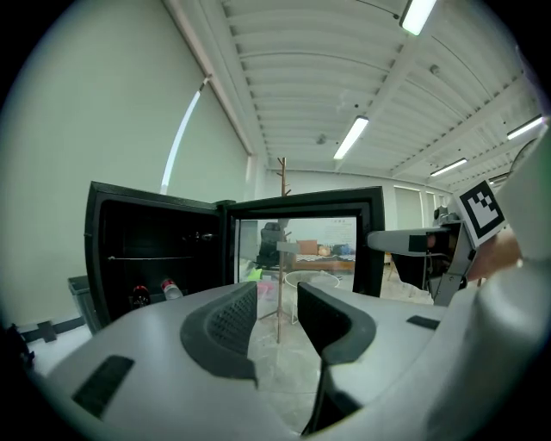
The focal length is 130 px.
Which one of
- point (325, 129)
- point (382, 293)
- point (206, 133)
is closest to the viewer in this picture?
point (206, 133)

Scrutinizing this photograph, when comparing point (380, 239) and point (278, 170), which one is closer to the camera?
point (380, 239)

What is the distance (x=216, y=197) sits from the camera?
1574 millimetres

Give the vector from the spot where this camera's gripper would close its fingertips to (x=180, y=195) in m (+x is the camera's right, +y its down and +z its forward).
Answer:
(-0.852, -0.254, 0.854)

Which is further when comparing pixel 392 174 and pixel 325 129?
pixel 392 174

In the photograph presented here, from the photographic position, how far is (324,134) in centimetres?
202.0

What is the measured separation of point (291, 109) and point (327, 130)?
83.6cm

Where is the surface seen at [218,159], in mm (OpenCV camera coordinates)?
(-768, -754, 1508)

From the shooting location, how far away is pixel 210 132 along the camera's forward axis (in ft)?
4.066

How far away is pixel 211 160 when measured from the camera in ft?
4.463

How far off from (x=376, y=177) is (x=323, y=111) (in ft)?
9.596

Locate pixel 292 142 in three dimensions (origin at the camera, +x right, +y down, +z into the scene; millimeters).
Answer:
(321, -1692, 2658)

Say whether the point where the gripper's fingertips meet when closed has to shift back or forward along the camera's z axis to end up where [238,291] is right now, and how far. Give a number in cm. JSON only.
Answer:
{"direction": "back", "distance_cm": 2.5}

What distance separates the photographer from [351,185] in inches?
136.62

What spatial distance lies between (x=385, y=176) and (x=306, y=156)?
259.8 centimetres

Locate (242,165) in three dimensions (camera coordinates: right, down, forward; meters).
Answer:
(-0.678, -1.002, 2.338)

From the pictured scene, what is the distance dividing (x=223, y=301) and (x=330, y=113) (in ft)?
8.520

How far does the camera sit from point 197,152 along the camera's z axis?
110.6 centimetres

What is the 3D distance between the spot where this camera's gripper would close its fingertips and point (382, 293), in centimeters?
274.0

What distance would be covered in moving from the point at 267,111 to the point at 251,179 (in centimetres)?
132.0

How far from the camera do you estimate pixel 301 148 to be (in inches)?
112.39

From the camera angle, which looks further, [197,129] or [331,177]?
[331,177]

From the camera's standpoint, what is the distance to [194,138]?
39.92 inches

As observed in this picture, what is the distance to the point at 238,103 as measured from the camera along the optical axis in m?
1.413

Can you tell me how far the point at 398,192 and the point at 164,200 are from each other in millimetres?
5178

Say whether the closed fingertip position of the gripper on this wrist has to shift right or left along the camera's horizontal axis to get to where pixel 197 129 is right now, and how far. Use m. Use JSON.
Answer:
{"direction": "left", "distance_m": 0.808}

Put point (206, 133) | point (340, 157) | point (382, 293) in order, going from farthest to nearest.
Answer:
point (340, 157) > point (382, 293) > point (206, 133)
